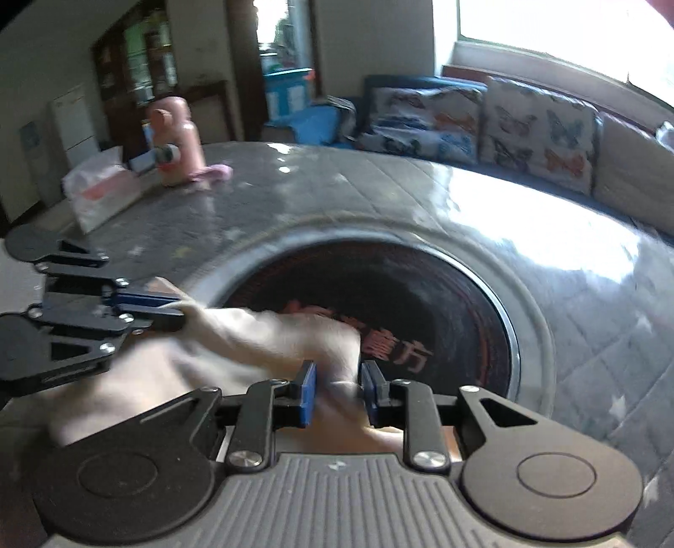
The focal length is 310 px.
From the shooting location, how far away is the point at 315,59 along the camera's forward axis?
171.0 centimetres

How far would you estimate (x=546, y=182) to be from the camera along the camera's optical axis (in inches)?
46.59

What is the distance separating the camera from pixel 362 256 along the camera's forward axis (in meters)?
0.281

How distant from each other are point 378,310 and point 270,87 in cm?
329.8

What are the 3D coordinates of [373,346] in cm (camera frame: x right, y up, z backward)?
(2.5, -3.7, -20.8)

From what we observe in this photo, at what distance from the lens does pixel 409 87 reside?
147.0 centimetres

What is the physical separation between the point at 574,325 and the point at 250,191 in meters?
0.406

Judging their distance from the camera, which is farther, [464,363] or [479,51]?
[479,51]

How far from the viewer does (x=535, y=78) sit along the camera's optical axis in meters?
1.481

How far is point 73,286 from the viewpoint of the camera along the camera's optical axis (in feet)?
0.499

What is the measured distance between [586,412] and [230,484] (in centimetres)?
21.1

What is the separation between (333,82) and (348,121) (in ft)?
1.865

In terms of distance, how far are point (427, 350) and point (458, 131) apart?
1527 millimetres

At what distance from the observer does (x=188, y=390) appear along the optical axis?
0.496 feet

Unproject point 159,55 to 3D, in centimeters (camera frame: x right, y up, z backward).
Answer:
(-198.0, 262.4, -228.6)

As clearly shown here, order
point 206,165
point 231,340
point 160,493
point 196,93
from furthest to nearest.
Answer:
point 196,93 → point 206,165 → point 231,340 → point 160,493

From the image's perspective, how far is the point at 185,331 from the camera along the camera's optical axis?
0.199m

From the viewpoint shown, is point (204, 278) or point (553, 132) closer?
point (204, 278)

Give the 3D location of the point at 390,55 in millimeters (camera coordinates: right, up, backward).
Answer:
(326, 1435, -1481)

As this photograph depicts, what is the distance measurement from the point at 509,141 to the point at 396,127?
0.585m

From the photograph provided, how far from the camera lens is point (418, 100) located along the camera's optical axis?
4.559 ft

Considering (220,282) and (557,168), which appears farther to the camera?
(557,168)

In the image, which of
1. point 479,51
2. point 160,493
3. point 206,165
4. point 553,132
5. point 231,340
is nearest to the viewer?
point 160,493
